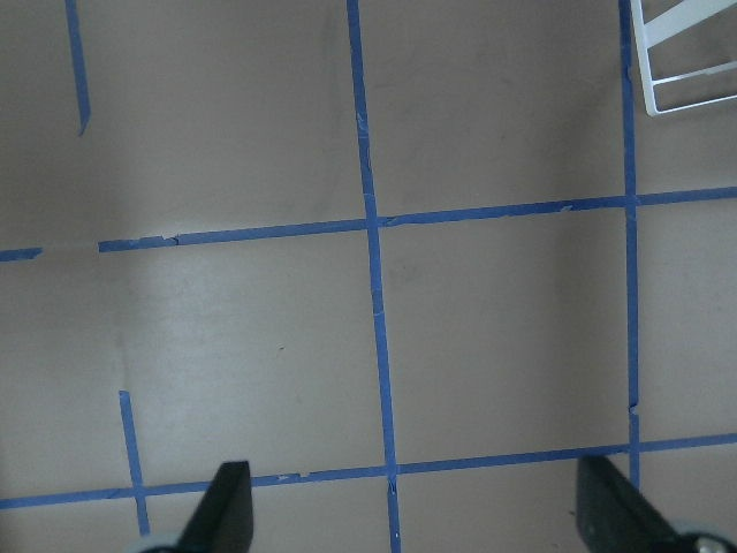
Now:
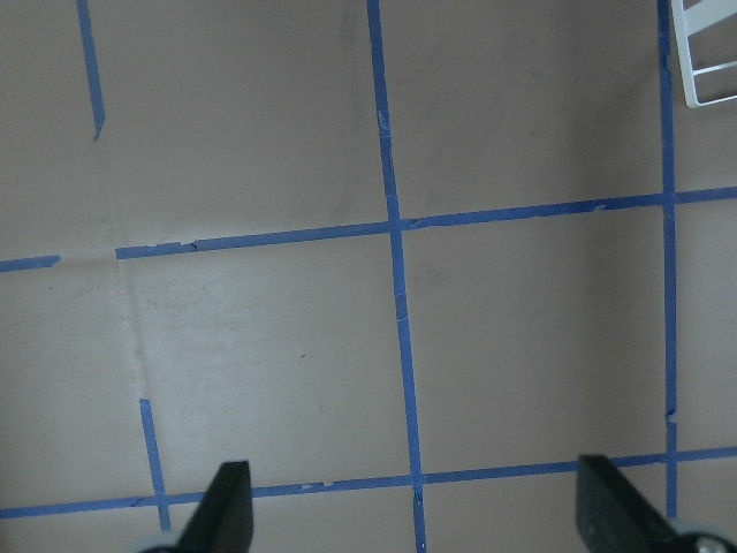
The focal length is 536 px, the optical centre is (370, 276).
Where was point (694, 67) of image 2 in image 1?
[654, 77]
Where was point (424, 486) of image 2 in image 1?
[397, 477]
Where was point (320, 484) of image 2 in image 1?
[297, 475]
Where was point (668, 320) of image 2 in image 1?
[630, 316]
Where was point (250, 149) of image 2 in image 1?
[233, 147]
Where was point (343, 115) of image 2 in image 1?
[323, 116]
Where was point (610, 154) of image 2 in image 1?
[576, 158]
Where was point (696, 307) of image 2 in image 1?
[656, 303]
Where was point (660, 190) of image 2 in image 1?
[622, 193]
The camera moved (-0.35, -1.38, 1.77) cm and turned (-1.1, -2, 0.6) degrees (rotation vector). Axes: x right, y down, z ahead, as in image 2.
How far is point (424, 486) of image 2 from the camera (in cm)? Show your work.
Same point in image 1: (397, 477)
Lens distortion: small
Corrected for the turn = (397, 477) rotated by (1.1, 2, -0.6) degrees = (418, 465)
Parallax in y = 465 - 486 = -21 px
Pixels from centre = 465 - 276 = 189 px
Depth = (focal length * move down - pixels from centre * move ahead) / parallax = (536 * (-1.38) - 189 * 1.77) / (-21) = (-739.68 - 334.53) / (-21) = -1074.21 / (-21) = 51.2 cm
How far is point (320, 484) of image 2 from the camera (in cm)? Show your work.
Same point in image 1: (297, 475)
Lens distortion: small
Corrected for the turn = (297, 475) rotated by (1.1, 2, -0.6) degrees = (318, 463)
Parallax in y = 463 - 484 = -21 px
Pixels from centre = 463 - 276 = 187 px
Depth = (focal length * move down - pixels from centre * move ahead) / parallax = (536 * (-1.38) - 187 * 1.77) / (-21) = (-739.68 - 330.99) / (-21) = -1070.67 / (-21) = 51.0 cm
